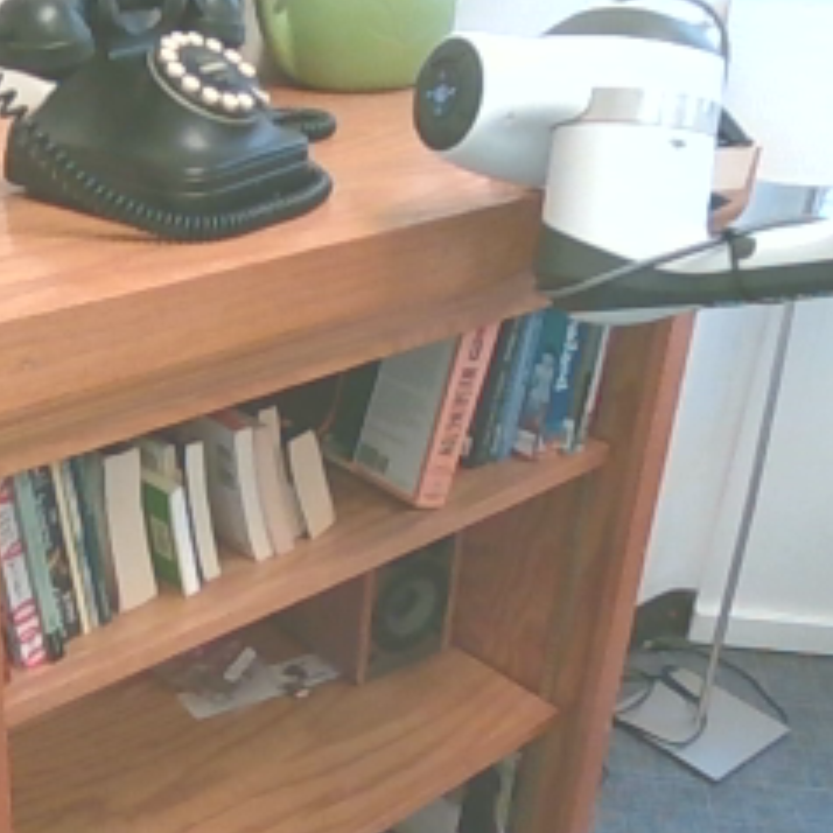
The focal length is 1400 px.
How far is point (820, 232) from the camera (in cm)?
74.3
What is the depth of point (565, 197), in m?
0.83
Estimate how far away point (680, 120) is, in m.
0.80
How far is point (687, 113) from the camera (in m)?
0.80
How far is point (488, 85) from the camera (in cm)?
82.6
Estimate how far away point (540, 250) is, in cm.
84.6
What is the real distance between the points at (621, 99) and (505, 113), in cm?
6.7
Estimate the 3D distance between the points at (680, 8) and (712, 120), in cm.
16.6
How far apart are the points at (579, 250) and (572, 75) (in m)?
0.10
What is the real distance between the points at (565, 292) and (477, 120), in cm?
11.5
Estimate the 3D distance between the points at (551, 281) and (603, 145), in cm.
8.4
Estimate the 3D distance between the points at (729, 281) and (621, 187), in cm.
8.3
